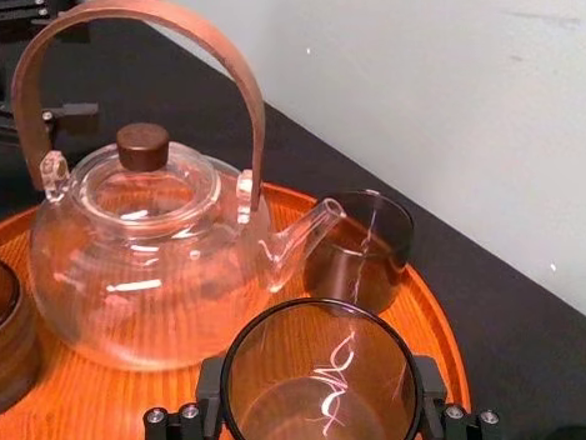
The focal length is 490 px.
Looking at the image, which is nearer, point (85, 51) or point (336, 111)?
point (336, 111)

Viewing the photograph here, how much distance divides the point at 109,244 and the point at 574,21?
0.305 metres

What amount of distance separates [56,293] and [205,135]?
286 millimetres

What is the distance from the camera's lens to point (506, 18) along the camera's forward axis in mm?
334

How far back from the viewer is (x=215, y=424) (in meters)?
0.154

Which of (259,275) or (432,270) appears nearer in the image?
(259,275)

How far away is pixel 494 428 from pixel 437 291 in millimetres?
218

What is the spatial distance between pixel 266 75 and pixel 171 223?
0.370m

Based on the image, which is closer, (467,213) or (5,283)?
(5,283)

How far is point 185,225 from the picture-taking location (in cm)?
25.2

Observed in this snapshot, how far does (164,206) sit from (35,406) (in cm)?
12.7

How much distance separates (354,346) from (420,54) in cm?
29.1

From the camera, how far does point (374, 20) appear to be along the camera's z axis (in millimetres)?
424

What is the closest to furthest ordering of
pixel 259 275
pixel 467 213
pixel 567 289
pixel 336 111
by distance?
pixel 259 275 → pixel 567 289 → pixel 467 213 → pixel 336 111

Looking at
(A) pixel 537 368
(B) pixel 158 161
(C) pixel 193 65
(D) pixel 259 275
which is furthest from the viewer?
(C) pixel 193 65

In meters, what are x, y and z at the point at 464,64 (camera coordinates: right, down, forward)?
(0.130, -0.118, 0.371)

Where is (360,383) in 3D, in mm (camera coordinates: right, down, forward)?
(26, 64, 191)

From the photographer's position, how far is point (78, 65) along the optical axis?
2.036ft

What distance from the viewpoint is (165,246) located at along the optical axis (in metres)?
0.248

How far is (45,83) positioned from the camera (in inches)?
22.61

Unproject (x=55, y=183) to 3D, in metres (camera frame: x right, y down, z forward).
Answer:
(-0.128, -0.020, 0.267)

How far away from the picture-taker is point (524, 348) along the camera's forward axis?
12.68 inches

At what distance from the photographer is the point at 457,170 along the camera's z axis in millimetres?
409
